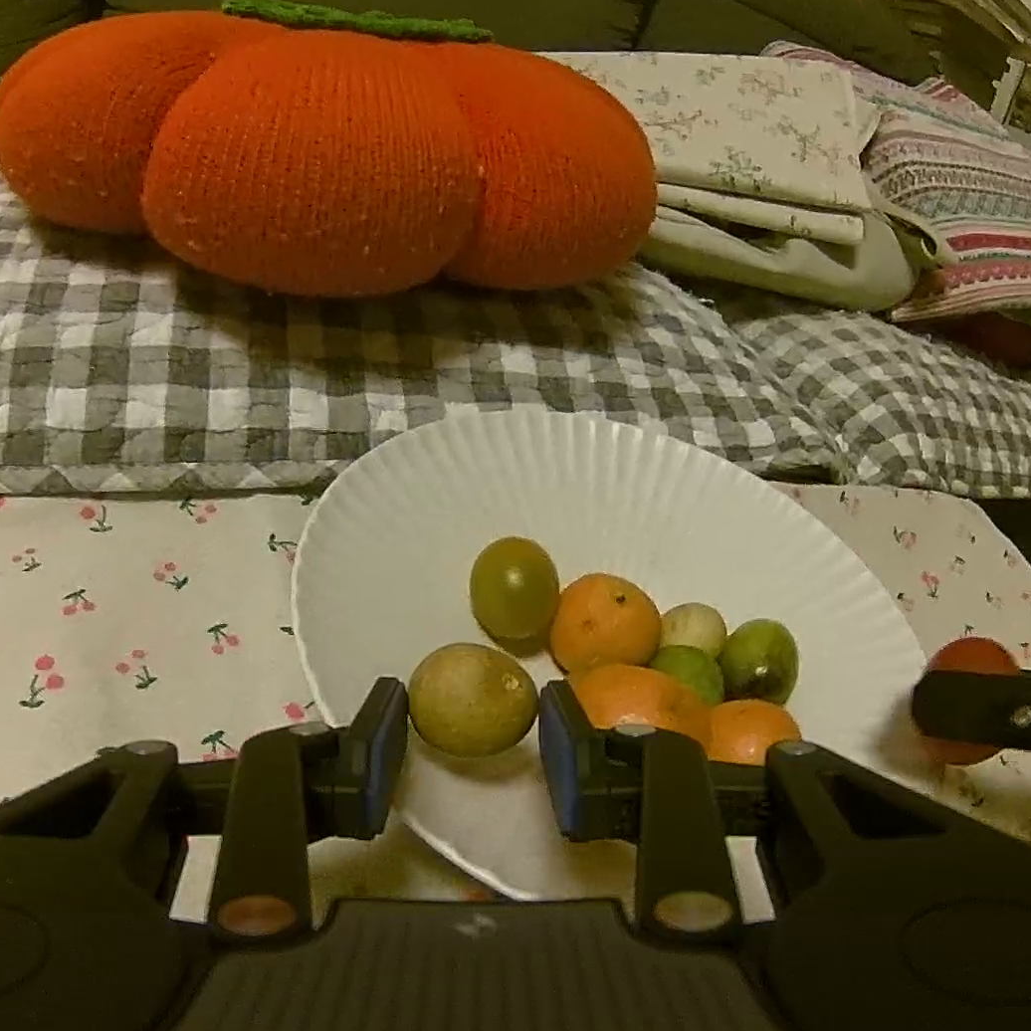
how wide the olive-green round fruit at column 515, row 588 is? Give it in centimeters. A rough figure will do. 3 cm.
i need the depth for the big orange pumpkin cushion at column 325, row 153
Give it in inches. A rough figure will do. 9 in.
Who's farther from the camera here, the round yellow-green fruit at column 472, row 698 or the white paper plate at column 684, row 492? The white paper plate.
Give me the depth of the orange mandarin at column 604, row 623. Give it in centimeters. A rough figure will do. 23 cm.
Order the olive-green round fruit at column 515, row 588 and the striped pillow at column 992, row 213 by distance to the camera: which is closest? The olive-green round fruit.
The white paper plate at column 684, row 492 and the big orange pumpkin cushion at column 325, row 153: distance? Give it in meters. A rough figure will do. 0.19 m.
